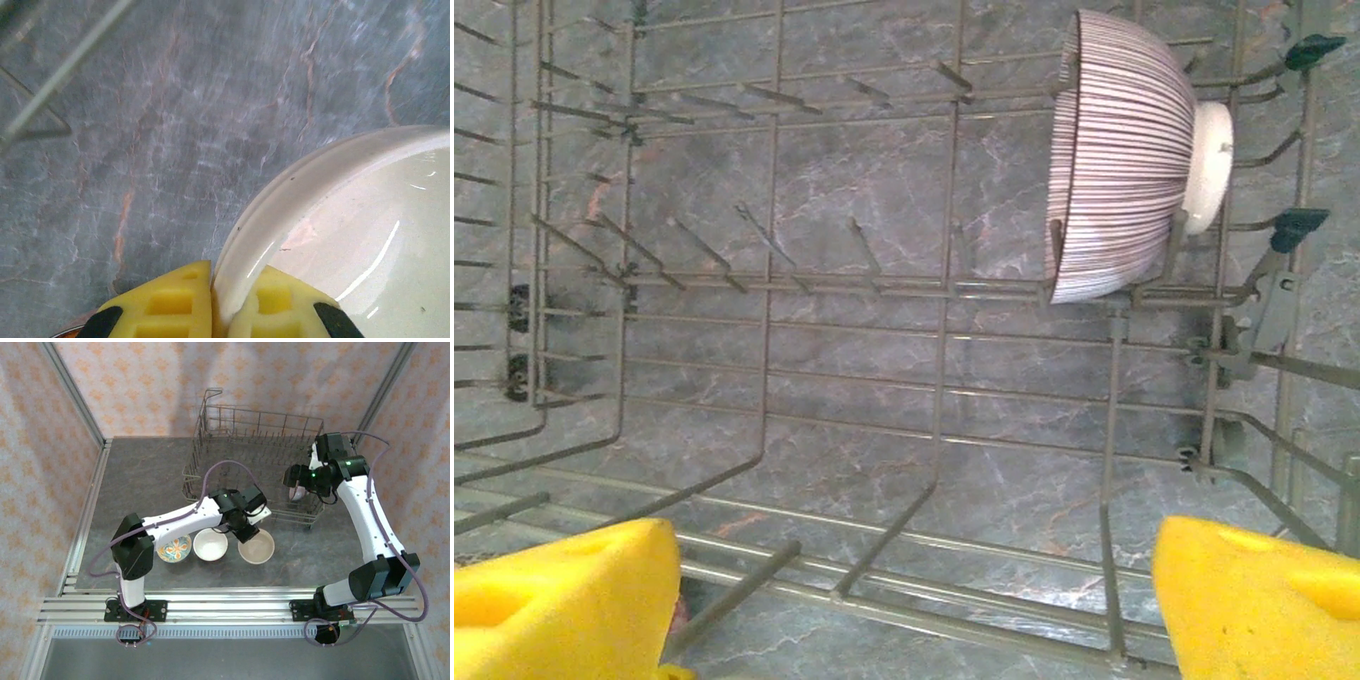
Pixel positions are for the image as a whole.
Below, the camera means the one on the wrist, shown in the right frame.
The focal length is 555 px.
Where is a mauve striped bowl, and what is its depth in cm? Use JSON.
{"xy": [1120, 156], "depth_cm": 17.2}
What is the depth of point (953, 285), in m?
0.320
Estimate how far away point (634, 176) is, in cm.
39.9
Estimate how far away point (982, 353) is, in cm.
32.4
